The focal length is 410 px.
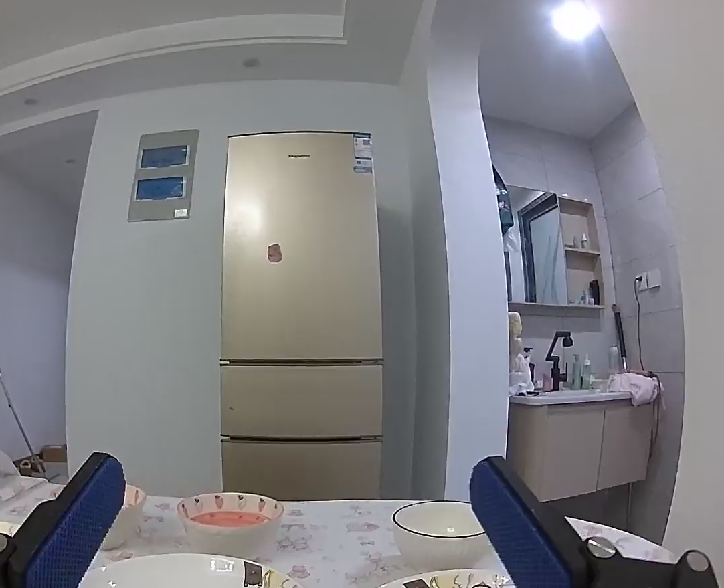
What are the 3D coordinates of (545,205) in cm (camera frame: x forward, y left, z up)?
(208.1, -102.3, 50.3)

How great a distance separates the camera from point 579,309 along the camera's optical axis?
1.985 m

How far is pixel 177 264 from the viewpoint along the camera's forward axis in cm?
177.3

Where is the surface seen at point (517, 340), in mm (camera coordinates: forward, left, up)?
(1490, -600, -164)

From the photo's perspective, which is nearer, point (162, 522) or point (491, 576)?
point (491, 576)

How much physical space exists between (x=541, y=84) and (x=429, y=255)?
1.187 m

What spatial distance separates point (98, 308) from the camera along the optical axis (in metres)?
1.685

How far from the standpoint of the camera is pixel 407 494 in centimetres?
174.6

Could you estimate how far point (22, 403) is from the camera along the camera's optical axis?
242.3 cm

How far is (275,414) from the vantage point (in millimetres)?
1234

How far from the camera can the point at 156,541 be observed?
39.7 cm

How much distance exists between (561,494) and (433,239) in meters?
1.165

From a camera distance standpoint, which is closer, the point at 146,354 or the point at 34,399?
the point at 146,354

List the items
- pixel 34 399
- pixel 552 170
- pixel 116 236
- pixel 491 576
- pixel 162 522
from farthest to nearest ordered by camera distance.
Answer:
pixel 34 399 > pixel 552 170 > pixel 116 236 > pixel 162 522 > pixel 491 576

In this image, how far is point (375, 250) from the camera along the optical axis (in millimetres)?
1370

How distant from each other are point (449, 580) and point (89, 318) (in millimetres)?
1961

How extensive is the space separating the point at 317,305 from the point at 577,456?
47.50 inches

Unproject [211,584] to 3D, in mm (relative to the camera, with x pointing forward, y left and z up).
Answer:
(285, 127, -262)

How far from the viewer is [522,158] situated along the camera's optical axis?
7.021 feet

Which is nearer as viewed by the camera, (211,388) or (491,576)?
(491,576)

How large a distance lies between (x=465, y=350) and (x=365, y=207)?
1.993ft

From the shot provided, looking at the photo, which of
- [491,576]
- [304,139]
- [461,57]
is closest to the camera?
[491,576]

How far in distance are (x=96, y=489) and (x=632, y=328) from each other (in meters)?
2.405
